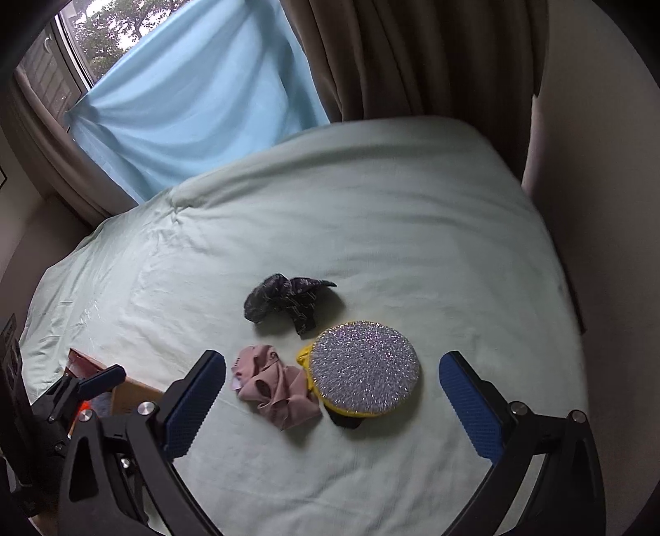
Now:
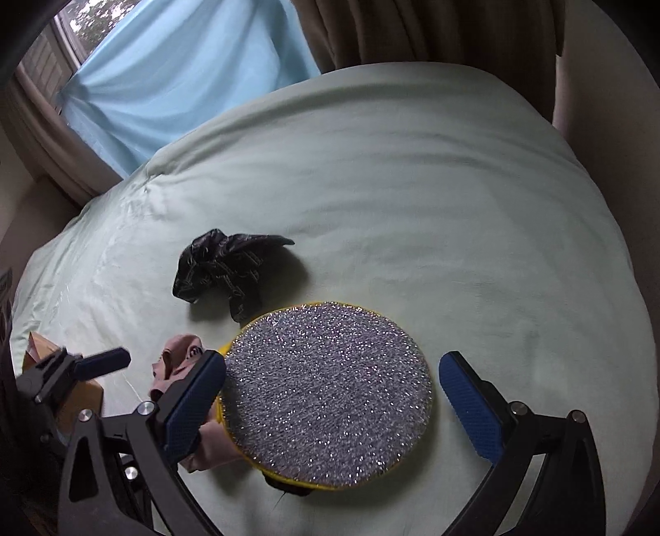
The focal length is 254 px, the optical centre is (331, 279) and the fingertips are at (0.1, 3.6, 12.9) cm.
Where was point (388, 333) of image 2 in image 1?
[394, 336]
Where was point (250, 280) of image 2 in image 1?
[310, 309]
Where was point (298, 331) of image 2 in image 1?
[348, 337]
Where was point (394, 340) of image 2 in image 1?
[398, 340]
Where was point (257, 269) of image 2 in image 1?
[314, 302]
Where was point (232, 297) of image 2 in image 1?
[296, 319]
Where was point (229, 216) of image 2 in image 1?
[276, 257]
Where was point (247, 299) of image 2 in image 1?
[307, 320]
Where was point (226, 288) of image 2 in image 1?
[292, 314]
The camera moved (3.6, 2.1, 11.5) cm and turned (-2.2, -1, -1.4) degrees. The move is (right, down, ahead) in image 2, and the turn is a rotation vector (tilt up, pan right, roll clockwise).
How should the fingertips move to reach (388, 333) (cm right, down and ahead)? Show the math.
Match in image 1: (394, 336)
Lens distortion: too large to triangulate
Estimated depth ≈ 12.5 cm
Right of the camera = (x - centre x) * depth / focal length = (388 - 331) * 12.5 / 254 = 2.8 cm
Down from the camera = (y - centre y) * depth / focal length = (333 - 279) * 12.5 / 254 = 2.7 cm
From the fingertips = (right, down, depth) - fingertips = (2.8, 2.7, 12.5) - (0.1, 3.6, 12.9) = (2.7, -0.9, -0.4) cm
Is that point where the fingertips would close? maybe
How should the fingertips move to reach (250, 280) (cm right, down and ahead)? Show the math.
Match in image 1: (310, 309)
Lens distortion: small
With the camera's turn undone = (310, 309) rotated by (2.2, 1, 1.4) degrees = (314, 299)
Disparity in x = 314 - 250 = 64 px
Pixels from centre = 314 - 331 = -17 px
Depth = (focal length * move right - pixels from centre * move ahead) / disparity = (254 * 3.6 - (-17) * 11.5) / 64 = (914.4 - (-195.5)) / 64 = 1109.9 / 64 = 17.3 cm
Right of the camera ≈ -5.8 cm
Down from the camera ≈ 0.0 cm
From the fingertips = (right, down, depth) - fingertips = (-5.8, 0.0, 17.3) - (0.1, 3.6, 12.9) = (-5.9, -3.6, 4.4) cm
Is that point where the fingertips would close? no
